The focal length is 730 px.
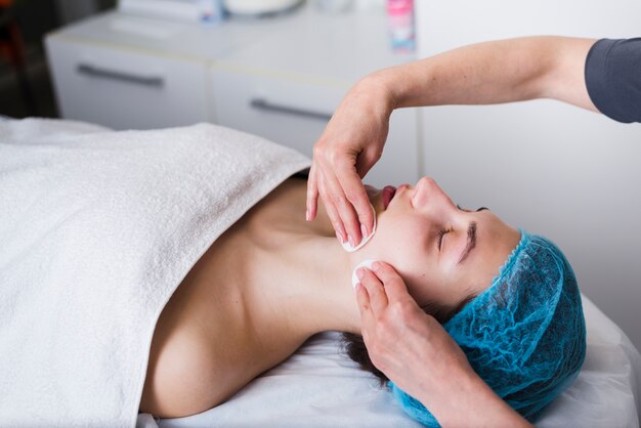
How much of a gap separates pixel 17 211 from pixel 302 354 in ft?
1.85

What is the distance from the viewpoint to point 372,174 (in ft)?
6.61

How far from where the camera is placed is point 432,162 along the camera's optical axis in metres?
1.96

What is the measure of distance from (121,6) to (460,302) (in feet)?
6.15

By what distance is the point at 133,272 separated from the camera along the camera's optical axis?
44.6 inches

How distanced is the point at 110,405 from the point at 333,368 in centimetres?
40

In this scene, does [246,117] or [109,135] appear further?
[246,117]

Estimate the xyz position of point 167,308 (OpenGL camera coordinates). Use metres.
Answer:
(-0.24, -0.15, -1.17)

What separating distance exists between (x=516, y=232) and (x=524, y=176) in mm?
681

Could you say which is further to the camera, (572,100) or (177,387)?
(572,100)

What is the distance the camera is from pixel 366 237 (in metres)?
1.20

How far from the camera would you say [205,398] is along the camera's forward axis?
116 centimetres

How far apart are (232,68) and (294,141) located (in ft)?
0.90

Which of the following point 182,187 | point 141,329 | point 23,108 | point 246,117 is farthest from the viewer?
point 23,108

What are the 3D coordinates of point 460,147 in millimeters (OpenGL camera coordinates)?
(364, 172, -1905)

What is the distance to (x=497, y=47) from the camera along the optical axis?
136cm

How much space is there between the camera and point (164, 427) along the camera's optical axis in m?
1.16

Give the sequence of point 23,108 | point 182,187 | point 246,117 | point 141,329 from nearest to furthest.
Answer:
point 141,329, point 182,187, point 246,117, point 23,108

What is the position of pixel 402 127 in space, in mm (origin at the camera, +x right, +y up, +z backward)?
(217, 228, -1932)

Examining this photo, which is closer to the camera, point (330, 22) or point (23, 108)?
point (330, 22)

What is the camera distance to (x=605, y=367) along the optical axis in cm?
129

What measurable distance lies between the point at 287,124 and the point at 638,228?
0.97 metres

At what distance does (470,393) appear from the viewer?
94 centimetres
